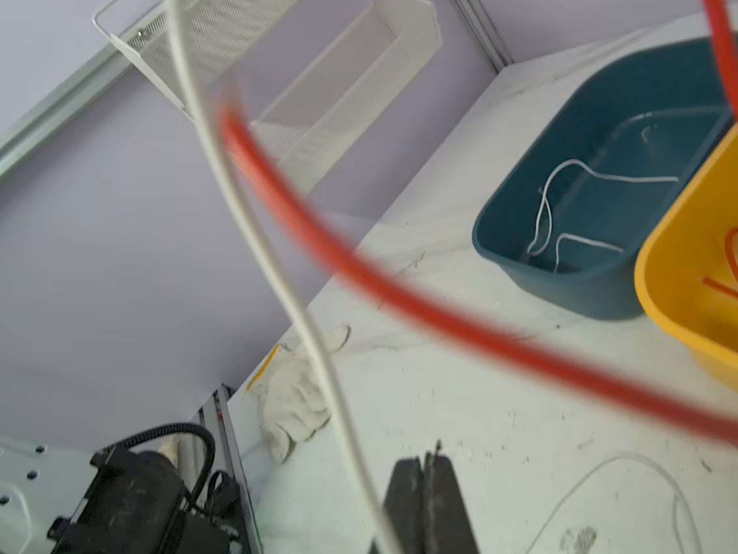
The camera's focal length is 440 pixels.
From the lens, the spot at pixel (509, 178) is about 391 millimetres away.
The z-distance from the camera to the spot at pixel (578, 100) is 399 millimetres.
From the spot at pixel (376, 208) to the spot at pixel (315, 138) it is 243 millimetres.
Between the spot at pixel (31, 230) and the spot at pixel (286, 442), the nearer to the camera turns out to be the spot at pixel (286, 442).
